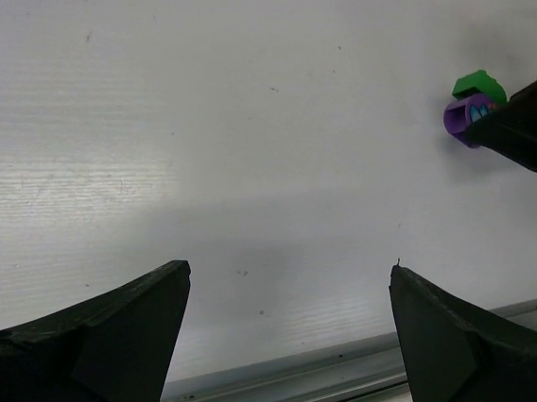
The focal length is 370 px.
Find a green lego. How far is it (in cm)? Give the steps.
Location: (477, 82)
Edges: (456, 82), (503, 89)
Size in pixels = √((503 - 456)² + (89 - 82)²) = 48 px
Actual size ≈ 4.6 cm
Depth = focal length · actual size / size in pixels = 370 · 4.6 / 48 = 35.5 cm
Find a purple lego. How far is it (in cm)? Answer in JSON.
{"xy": [467, 110], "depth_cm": 36.1}
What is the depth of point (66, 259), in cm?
27.1
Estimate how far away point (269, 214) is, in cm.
32.6
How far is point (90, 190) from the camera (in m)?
0.274
